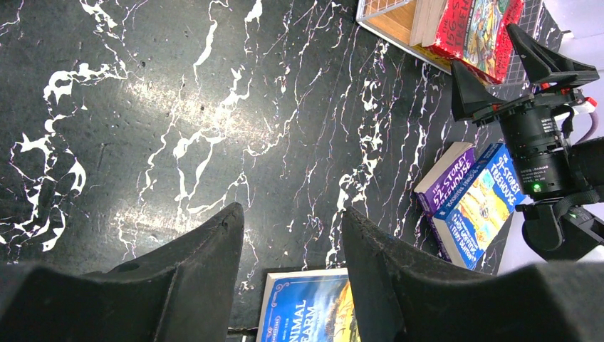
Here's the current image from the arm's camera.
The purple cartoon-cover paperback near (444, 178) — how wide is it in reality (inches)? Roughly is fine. 2in
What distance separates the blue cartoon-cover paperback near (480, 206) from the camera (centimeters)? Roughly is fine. 52cm
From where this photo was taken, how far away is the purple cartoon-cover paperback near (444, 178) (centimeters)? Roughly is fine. 50cm
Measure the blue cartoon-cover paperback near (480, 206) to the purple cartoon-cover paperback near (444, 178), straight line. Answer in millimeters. 92mm
